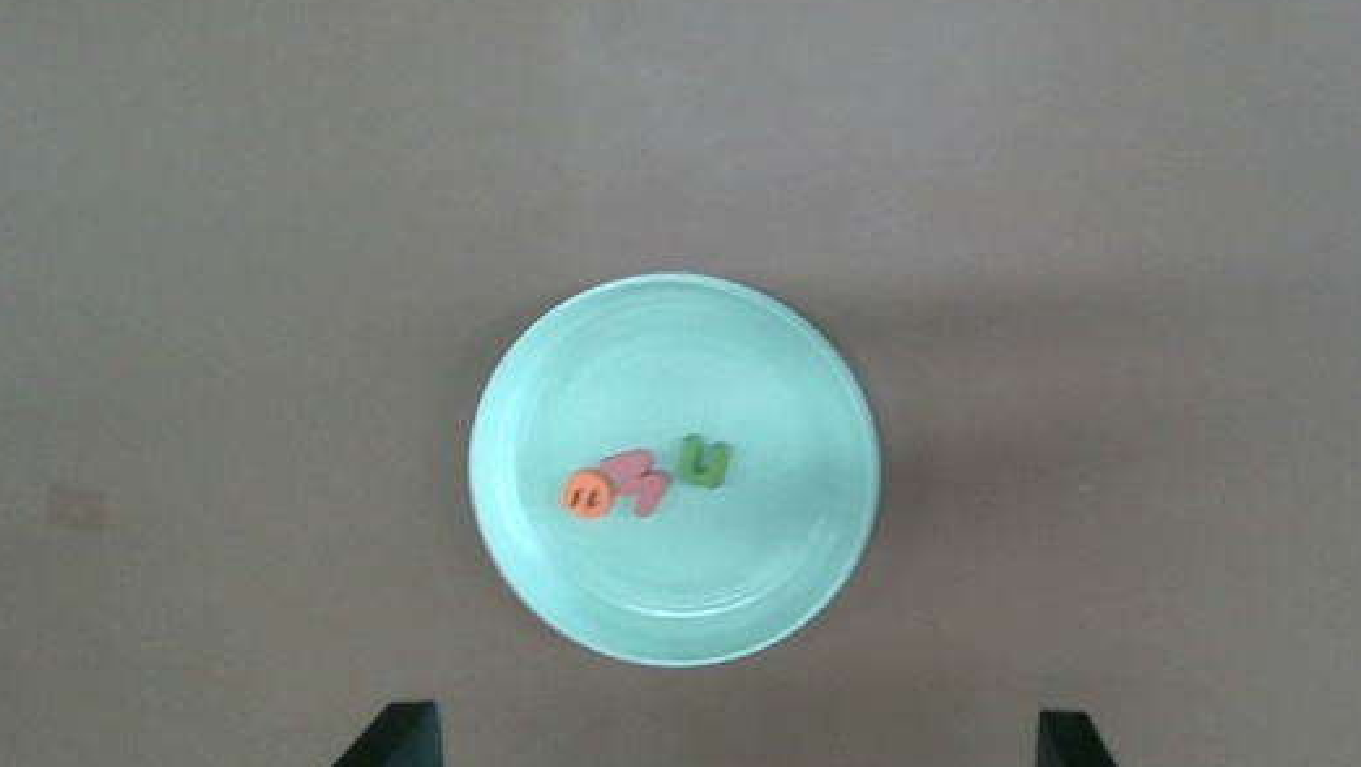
Q1. Need depth of the glossy mint green plate from the camera. (Unit: cm) A rough figure will do.
A1. 51

Q2. Give your best guess for how wide the glossy mint green plate is. (Unit: cm) A rough figure will do.
A2. 20

